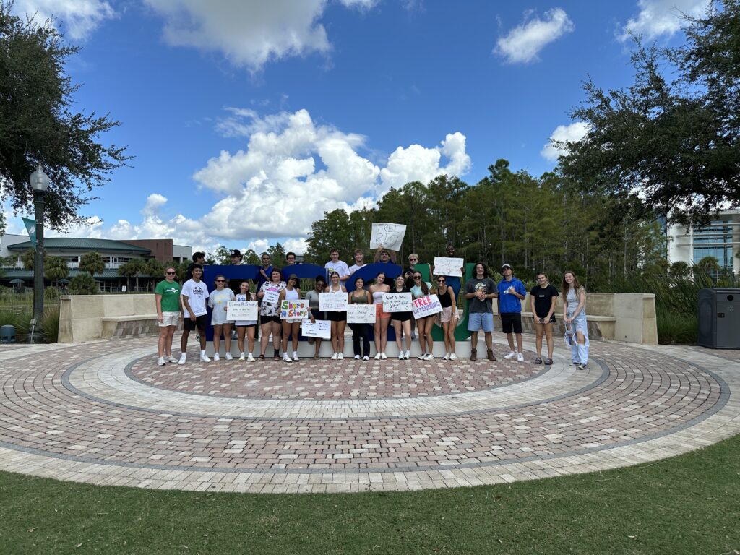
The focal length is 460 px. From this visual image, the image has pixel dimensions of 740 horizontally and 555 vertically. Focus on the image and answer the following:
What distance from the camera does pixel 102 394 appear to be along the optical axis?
6969 millimetres

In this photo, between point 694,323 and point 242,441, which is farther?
point 694,323

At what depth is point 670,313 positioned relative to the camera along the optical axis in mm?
13266

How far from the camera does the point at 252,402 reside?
6504 mm

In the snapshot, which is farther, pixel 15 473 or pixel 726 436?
pixel 726 436

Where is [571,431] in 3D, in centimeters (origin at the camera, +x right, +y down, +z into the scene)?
(229, 175, 518)

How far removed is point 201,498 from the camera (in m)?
3.54

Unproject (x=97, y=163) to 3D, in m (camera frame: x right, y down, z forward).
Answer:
(-9.81, -4.09, 16.38)

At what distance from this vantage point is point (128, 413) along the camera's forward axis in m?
5.95

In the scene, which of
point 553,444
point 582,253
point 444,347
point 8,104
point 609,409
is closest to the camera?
point 553,444

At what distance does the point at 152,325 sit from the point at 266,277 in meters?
6.87

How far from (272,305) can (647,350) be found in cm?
876

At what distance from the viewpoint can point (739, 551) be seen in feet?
9.21

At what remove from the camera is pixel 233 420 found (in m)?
5.66

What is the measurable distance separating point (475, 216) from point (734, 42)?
95.9ft

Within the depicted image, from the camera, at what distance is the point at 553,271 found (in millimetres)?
34656

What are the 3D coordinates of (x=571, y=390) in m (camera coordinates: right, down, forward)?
(3.14, 1.76, 7.07)

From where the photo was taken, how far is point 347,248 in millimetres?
50438

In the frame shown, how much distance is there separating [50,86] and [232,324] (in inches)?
444

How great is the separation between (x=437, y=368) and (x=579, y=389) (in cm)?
262

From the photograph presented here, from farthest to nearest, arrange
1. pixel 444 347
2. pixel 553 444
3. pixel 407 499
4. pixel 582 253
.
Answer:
pixel 582 253 → pixel 444 347 → pixel 553 444 → pixel 407 499

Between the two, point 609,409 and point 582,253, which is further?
point 582,253

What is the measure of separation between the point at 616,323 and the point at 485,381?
23.8 ft
